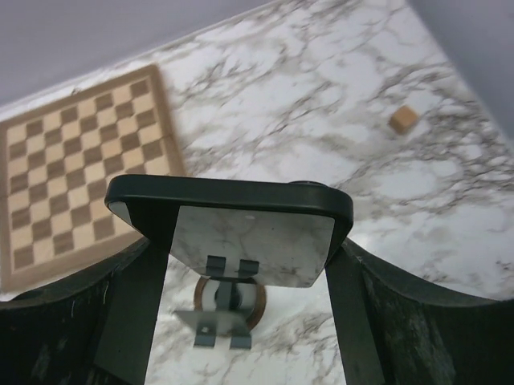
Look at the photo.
Operator: How wide does the small wooden cube measure? I need it in millimeters.
Robot: 33
Operator: Check which of the wooden chessboard and the small wooden cube is farther from the camera.
Robot: wooden chessboard
